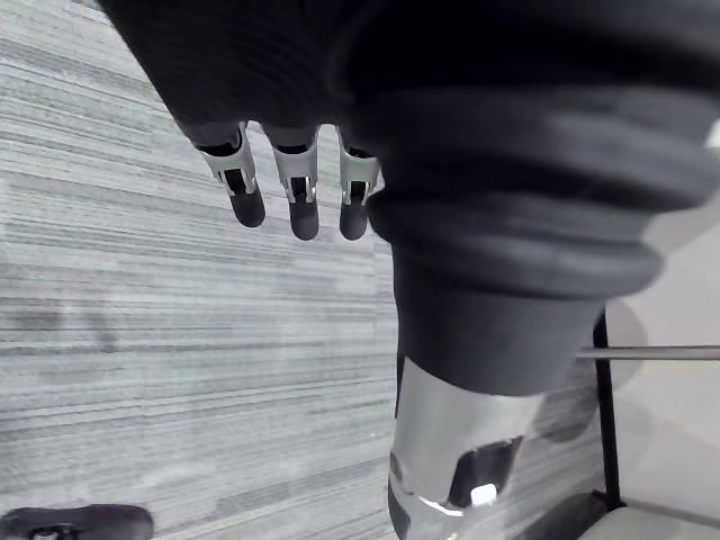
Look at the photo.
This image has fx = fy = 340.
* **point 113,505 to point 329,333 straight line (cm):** 39.1
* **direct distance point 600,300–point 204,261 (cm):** 56.9
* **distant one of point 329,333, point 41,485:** point 329,333
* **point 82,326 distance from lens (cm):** 45.1
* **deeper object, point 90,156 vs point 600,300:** point 90,156
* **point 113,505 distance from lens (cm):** 45.2
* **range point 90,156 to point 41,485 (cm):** 43.2
